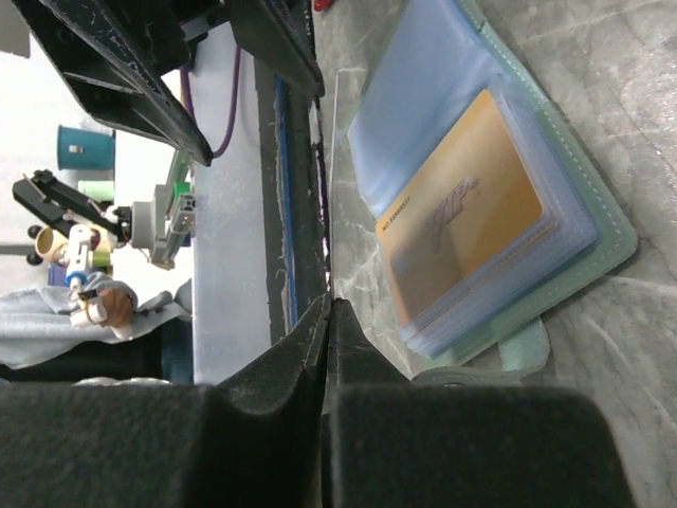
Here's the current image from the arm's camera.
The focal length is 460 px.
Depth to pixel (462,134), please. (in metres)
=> 0.165 metres.
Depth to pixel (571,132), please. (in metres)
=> 0.142 metres.
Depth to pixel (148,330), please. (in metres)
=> 1.082 metres.
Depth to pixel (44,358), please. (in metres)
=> 1.014 metres.
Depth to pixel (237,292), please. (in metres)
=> 0.505 metres.
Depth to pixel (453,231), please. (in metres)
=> 0.167 metres.
